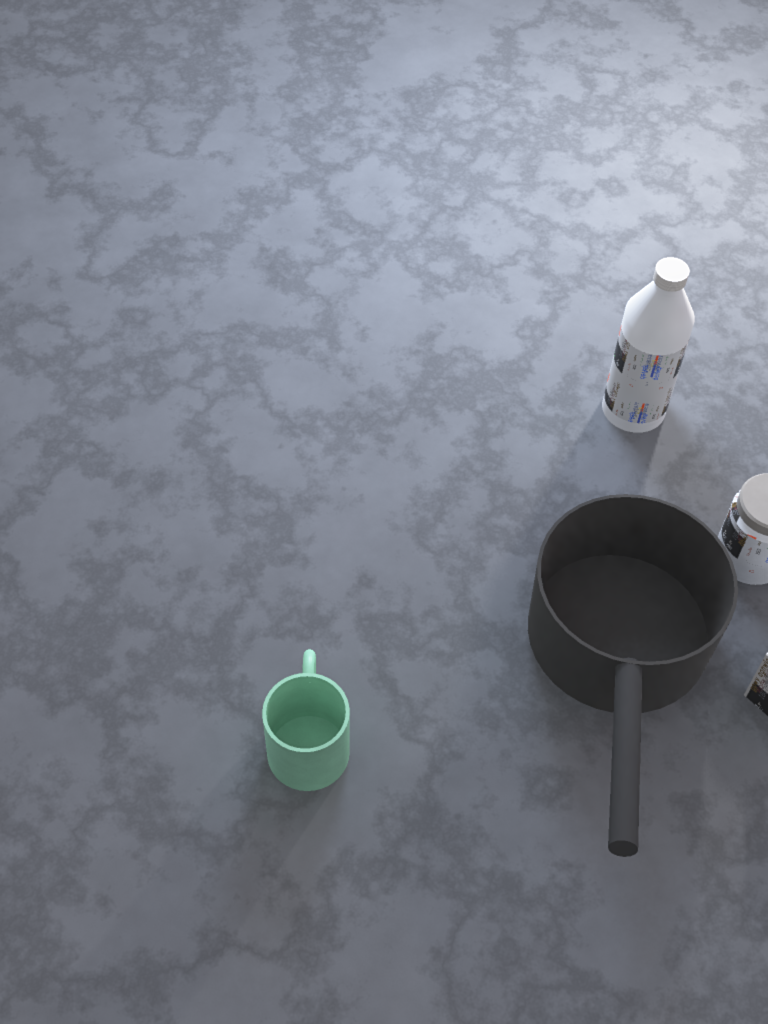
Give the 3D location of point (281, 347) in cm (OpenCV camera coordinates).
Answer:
(-10.7, -17.2, 138.5)

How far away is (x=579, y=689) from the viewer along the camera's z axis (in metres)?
1.142

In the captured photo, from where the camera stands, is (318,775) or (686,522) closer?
(318,775)

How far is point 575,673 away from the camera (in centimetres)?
112.6

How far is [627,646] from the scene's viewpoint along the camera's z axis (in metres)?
1.187

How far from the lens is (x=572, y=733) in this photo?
1.142m

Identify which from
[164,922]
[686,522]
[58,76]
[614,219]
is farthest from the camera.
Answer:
[58,76]

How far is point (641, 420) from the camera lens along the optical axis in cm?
131.5

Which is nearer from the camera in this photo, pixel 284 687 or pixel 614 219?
pixel 284 687

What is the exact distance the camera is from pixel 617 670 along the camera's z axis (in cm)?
107.7

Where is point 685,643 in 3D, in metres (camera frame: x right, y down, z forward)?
(0.271, 0.118, 1.190)

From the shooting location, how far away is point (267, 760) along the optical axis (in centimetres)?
112.1

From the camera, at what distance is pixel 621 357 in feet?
4.153

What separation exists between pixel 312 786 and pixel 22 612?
12.45 inches

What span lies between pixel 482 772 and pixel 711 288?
2.072 ft

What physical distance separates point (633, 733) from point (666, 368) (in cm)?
38.9

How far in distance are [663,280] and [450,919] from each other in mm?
581
